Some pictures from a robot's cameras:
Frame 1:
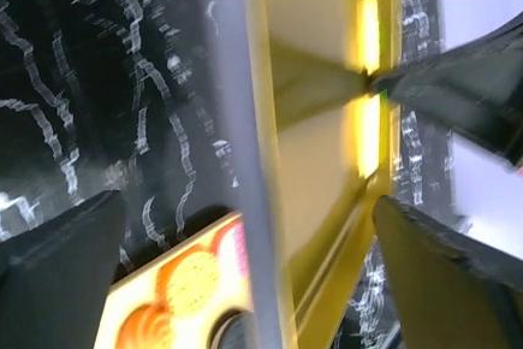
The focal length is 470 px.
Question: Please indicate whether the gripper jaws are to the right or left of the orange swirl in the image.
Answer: right

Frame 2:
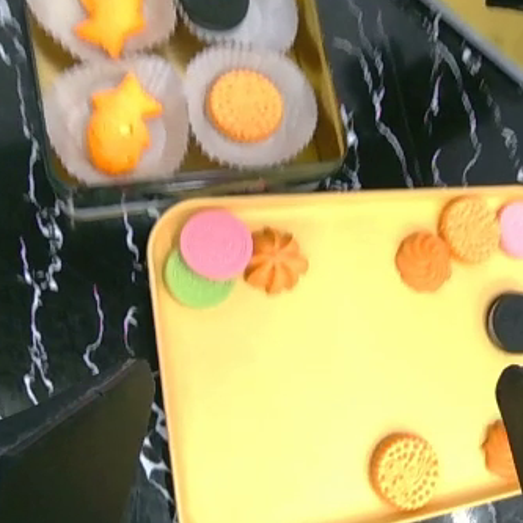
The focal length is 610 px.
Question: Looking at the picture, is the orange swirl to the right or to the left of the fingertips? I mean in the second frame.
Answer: right

